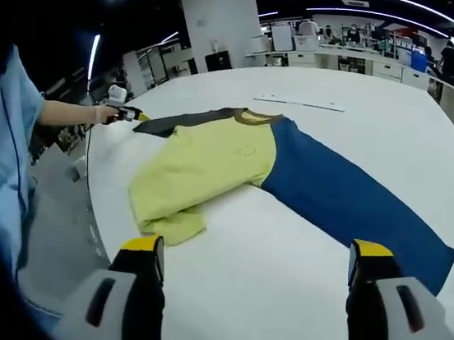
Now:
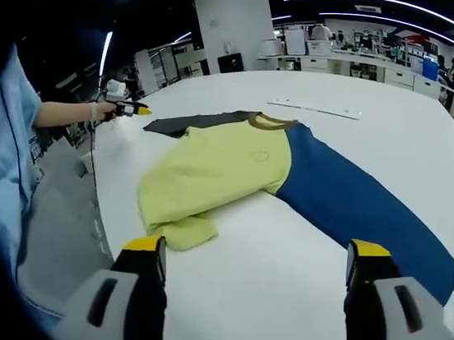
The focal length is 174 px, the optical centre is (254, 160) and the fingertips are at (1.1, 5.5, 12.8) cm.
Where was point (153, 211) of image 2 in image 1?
[144, 209]
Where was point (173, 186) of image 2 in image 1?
[163, 184]
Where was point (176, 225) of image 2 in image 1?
[166, 221]
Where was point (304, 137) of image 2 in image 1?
[289, 131]
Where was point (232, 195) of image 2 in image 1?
[219, 189]
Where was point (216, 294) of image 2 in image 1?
[208, 287]
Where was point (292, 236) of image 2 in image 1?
[279, 227]
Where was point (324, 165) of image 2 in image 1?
[309, 156]
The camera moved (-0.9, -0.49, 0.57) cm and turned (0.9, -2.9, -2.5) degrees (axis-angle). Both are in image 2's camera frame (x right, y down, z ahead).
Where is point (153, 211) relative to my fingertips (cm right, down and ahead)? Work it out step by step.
Same point in image 1: (144, 209)
Lens distortion: too large to triangulate
Depth by eye ≈ 21.2 cm
Right of the camera ≈ -14.5 cm
Down from the camera ≈ 7.4 cm
From the fingertips = (right, down, depth) − fingertips = (-14.5, 7.4, 21.2) − (1.1, 5.5, 12.8) = (-15.6, 1.9, 8.4) cm
Would the fingertips close on that exact spot? no
